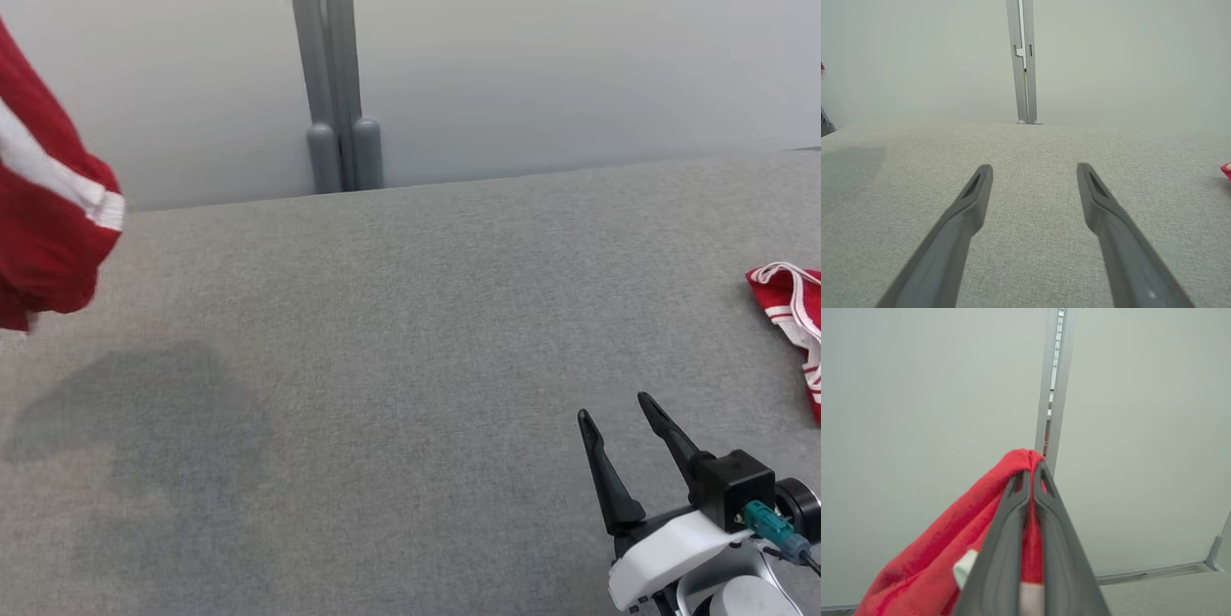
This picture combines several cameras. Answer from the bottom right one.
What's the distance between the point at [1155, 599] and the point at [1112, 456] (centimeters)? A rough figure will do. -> About 43 centimeters apart.
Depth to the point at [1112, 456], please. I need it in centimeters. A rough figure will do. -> It's 74 centimeters away.
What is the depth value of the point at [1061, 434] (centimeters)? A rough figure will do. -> It's about 67 centimeters away.
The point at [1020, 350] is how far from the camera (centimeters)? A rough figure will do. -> 57 centimeters.
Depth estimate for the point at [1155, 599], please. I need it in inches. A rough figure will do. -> About 21 inches from the camera.
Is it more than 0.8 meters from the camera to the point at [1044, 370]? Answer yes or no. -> No.
